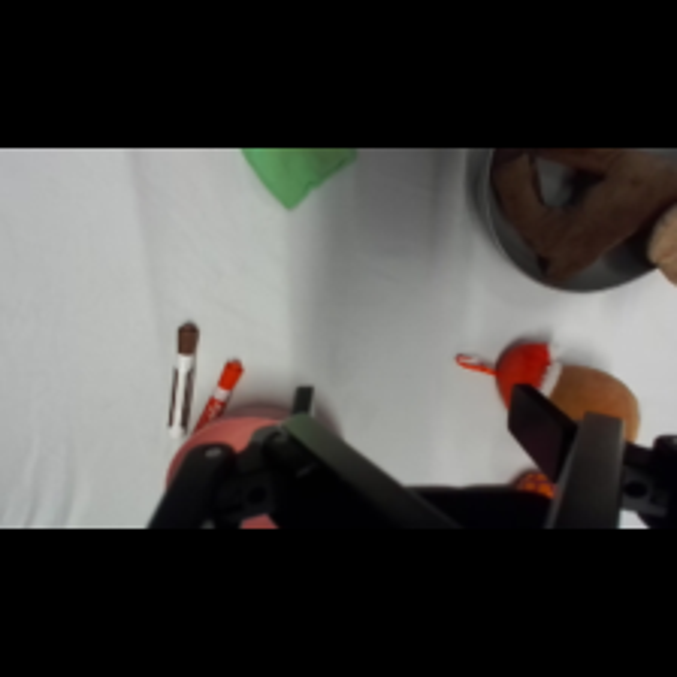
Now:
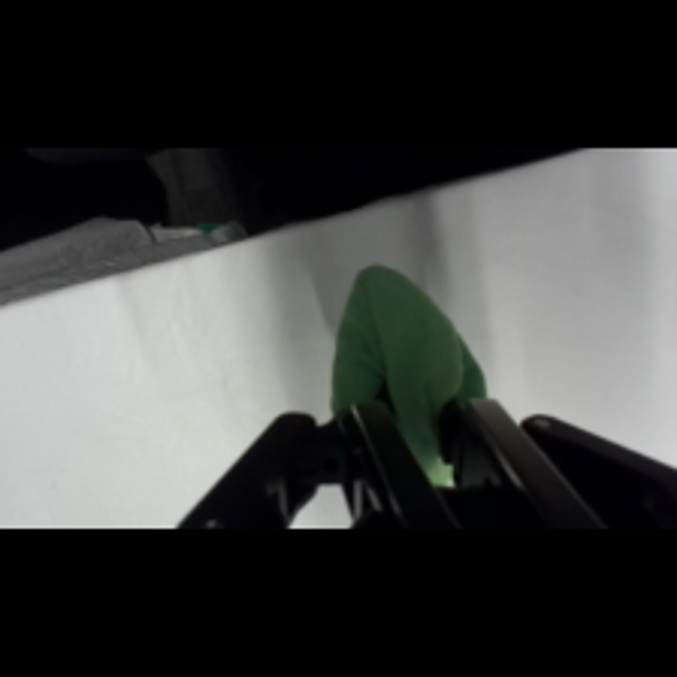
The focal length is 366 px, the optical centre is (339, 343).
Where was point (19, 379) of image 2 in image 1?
out of view
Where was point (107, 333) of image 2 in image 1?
out of view
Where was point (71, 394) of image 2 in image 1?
out of view
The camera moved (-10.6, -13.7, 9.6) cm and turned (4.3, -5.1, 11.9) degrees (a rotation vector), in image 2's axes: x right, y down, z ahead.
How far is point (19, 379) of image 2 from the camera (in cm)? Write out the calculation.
Match in image 1: out of view, so can't triangulate
Depth ≈ 25.4 cm
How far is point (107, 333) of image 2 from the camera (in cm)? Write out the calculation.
Match in image 1: out of view, so can't triangulate
Depth ≈ 24.5 cm
